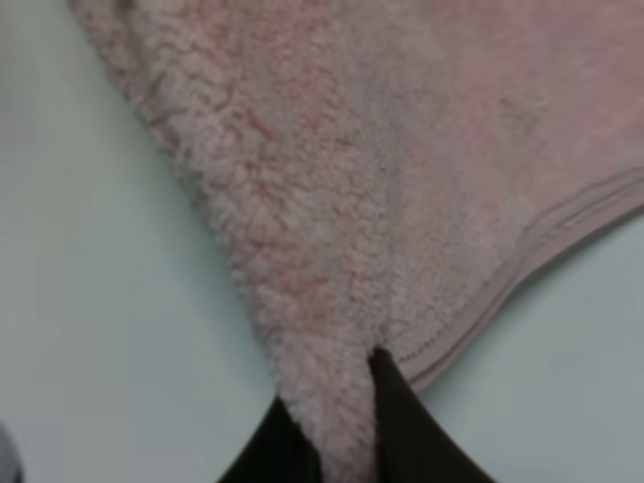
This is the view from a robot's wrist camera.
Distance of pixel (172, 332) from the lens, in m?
0.241 meters
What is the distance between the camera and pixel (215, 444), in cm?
24.9 centimeters
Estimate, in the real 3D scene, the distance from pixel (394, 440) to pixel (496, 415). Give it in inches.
7.2 inches
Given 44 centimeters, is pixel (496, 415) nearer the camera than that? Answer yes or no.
yes
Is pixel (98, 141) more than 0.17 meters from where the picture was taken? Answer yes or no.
yes
